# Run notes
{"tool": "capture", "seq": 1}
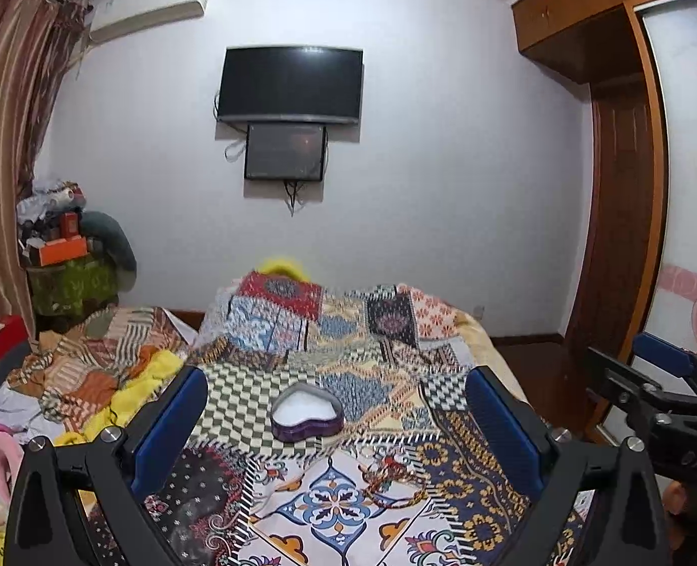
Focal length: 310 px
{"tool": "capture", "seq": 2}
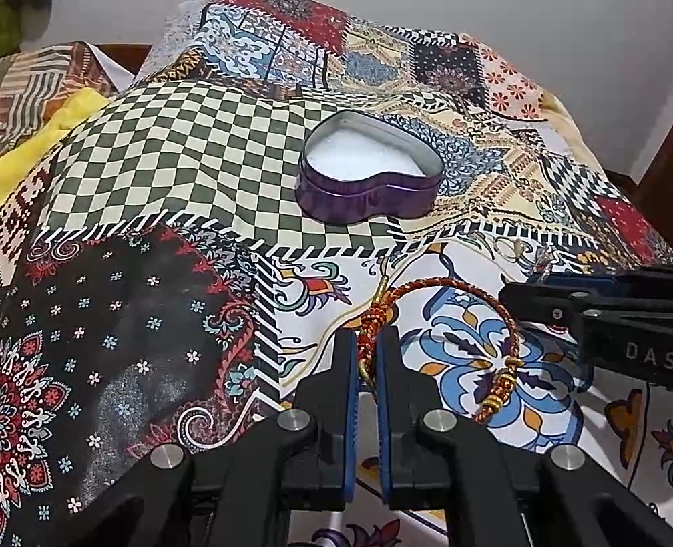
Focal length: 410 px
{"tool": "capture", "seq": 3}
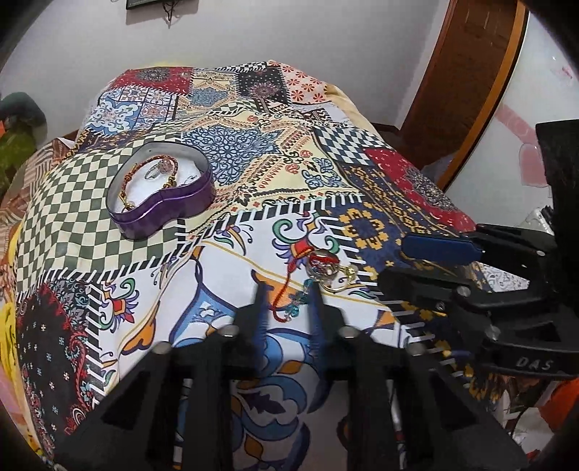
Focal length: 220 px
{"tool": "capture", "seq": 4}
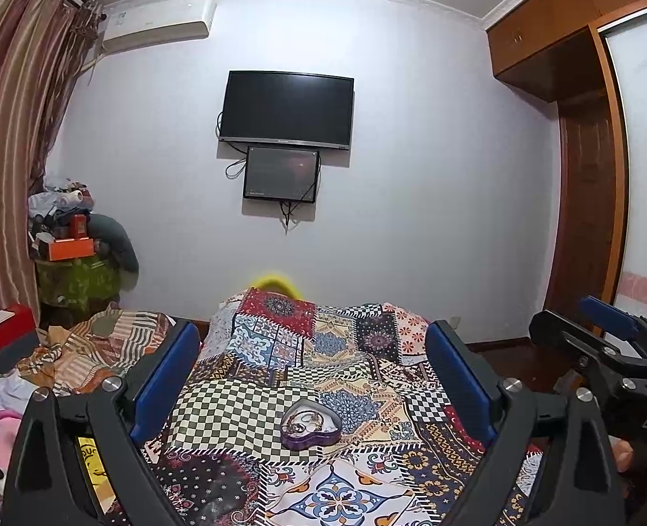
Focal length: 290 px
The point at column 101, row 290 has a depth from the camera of 1.3 m.
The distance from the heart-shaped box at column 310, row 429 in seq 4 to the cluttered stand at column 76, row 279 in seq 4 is 1.5 m.
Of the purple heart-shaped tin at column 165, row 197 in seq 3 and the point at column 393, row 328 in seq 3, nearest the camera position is the point at column 393, row 328 in seq 3.
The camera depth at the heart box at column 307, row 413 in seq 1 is 0.4 m.
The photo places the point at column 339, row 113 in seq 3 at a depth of 0.5 m.
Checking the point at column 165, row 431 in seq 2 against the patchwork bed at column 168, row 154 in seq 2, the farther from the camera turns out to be the patchwork bed at column 168, row 154 in seq 2.
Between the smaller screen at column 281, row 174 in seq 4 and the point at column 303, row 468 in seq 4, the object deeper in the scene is the smaller screen at column 281, row 174 in seq 4.
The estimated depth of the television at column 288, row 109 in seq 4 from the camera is 1.4 m.
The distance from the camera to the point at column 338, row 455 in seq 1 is 0.3 m.
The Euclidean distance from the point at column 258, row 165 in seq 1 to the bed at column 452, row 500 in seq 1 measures 1.5 m.
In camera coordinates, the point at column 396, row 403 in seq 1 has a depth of 0.4 m.
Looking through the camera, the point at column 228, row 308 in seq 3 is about 0.1 m away.
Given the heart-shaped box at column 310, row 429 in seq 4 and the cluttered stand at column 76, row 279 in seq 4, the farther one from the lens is the cluttered stand.
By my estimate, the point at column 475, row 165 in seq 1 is 1.6 m from the camera.
